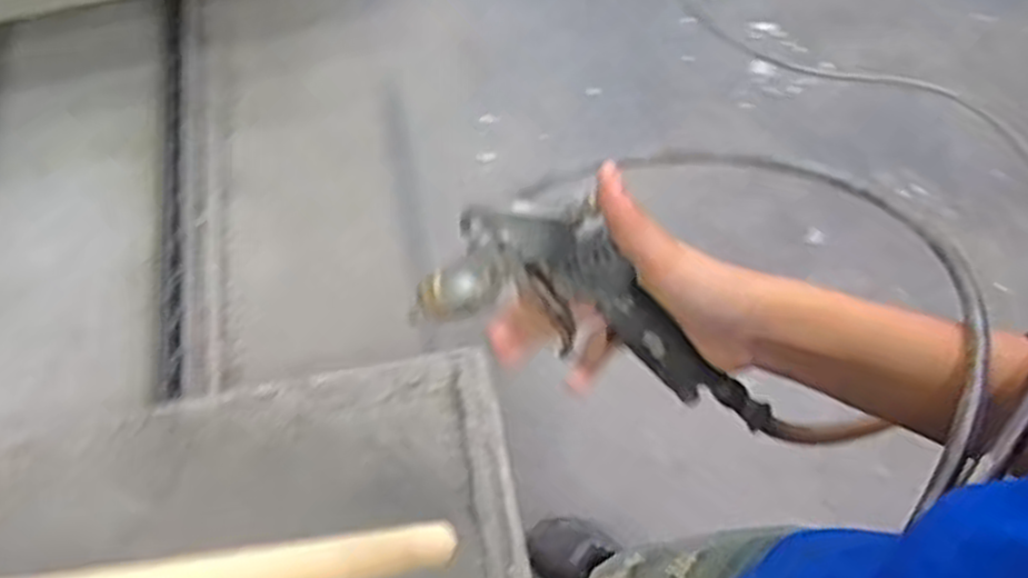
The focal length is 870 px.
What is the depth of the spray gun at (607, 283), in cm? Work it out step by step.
Edge pixels: (416, 299), (776, 420)
True size ≈ 21.0 cm
Size in pixels = sqrt((776 - 416)^2 + (420 - 299)^2) = 380 px
Depth = focal length * true size / size in pixels = 870 * 21.0 / 380 = 48.1 cm
